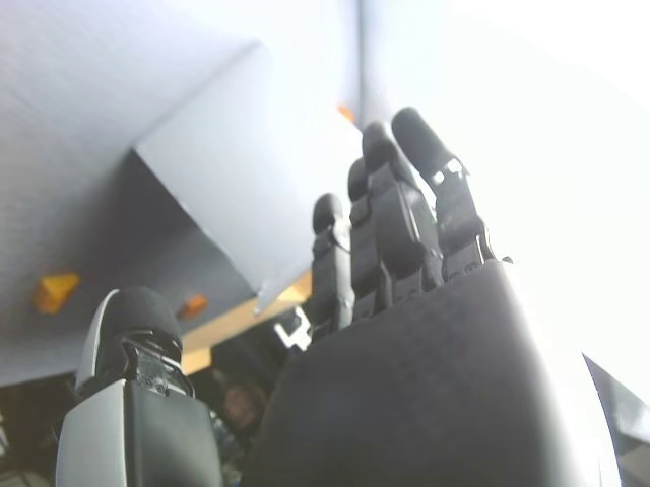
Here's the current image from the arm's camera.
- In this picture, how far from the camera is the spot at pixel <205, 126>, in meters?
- 0.270 m.
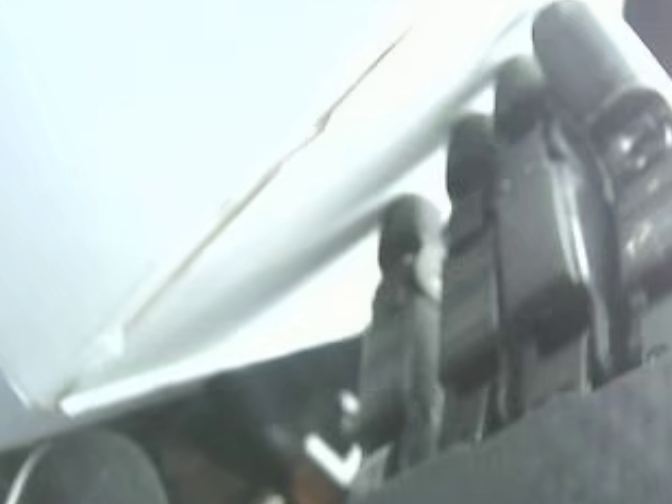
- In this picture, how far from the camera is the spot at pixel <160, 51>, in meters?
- 0.124 m.
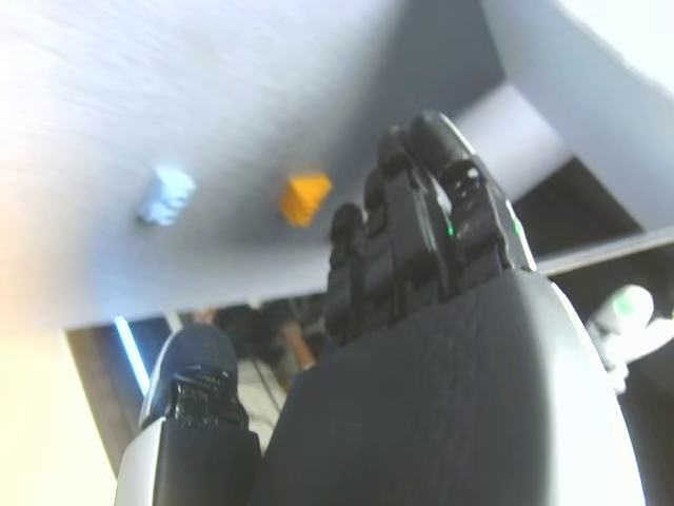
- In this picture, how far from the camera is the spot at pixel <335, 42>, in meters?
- 0.172 m.
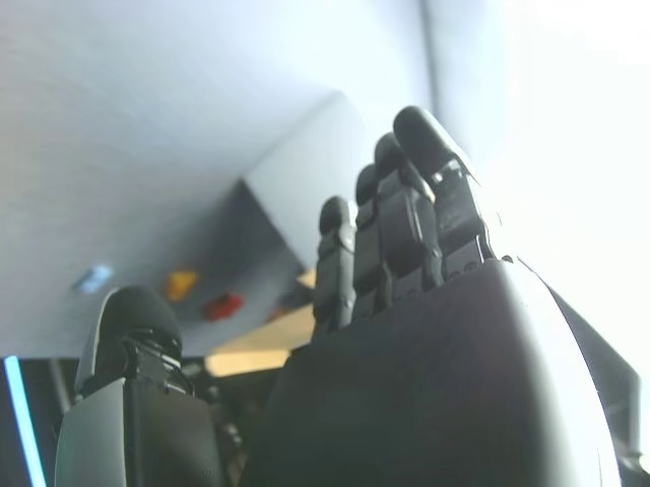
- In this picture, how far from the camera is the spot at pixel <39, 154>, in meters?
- 0.238 m.
